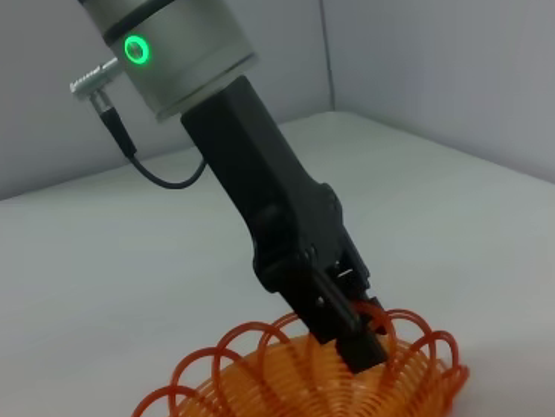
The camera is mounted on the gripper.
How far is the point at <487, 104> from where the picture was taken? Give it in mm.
729 millimeters
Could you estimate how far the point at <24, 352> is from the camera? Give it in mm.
546 millimeters
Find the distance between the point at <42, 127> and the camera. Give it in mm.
840 millimeters
